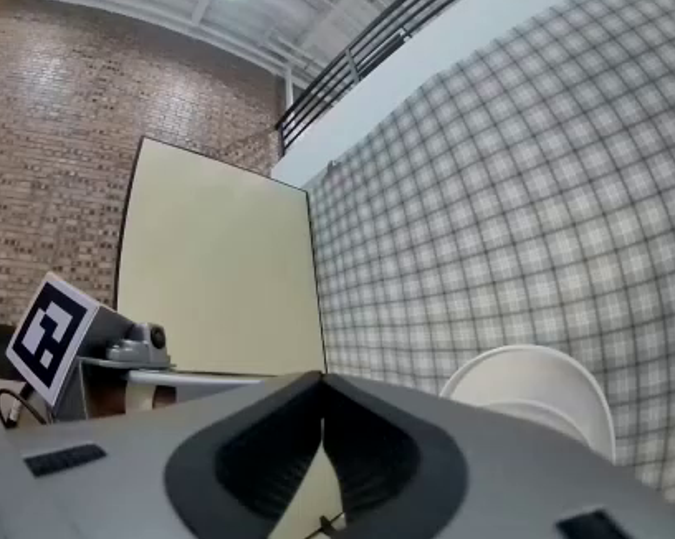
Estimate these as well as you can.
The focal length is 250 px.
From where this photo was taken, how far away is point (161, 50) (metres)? 2.156 m, roughly.
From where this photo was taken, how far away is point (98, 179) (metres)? 1.655 m, roughly.
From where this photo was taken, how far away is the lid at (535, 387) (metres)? 0.345 m, roughly.
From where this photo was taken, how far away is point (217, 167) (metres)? 0.982 m, roughly.
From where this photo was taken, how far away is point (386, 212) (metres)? 0.906 m, roughly.
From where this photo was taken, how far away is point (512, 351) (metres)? 0.408 m, roughly.
